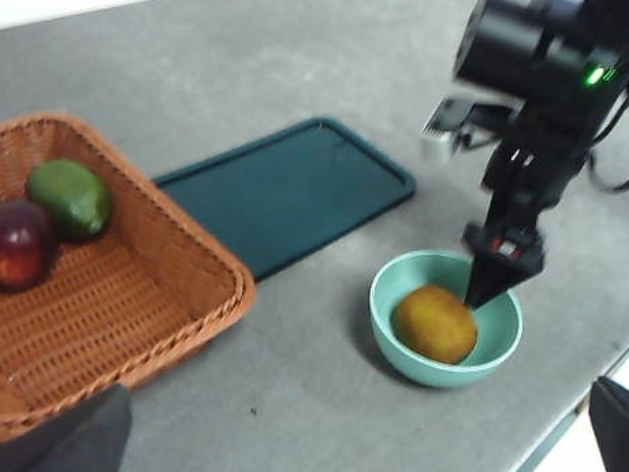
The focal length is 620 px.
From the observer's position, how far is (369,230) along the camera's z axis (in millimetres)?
612

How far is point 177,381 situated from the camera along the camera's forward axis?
0.47m

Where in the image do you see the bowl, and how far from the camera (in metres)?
(446, 376), 0.453 metres

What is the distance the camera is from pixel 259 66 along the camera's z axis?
32.31 inches

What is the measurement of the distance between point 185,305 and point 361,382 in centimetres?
15.2

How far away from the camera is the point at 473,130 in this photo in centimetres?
45.4

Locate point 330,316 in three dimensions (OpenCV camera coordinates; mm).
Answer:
(13, 69, 526)

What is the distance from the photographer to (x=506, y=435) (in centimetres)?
45.7

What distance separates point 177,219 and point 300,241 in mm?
130

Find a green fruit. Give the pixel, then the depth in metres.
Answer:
[71,196], 0.513 metres

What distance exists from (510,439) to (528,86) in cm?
25.7

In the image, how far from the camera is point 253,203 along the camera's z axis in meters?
0.62

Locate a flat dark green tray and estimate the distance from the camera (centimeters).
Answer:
(287, 190), 63.9 centimeters

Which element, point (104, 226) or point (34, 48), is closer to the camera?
point (104, 226)

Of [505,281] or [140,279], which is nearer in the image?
[505,281]

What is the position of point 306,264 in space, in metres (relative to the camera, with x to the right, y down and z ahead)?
(-0.007, 0.026, 0.568)

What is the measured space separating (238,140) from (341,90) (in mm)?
176

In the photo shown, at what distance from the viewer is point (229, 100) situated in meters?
0.75

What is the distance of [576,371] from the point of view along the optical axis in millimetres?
508

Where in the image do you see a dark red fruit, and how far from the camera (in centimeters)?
(8,244), 46.9 centimeters

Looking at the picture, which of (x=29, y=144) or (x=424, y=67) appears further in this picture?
(x=424, y=67)
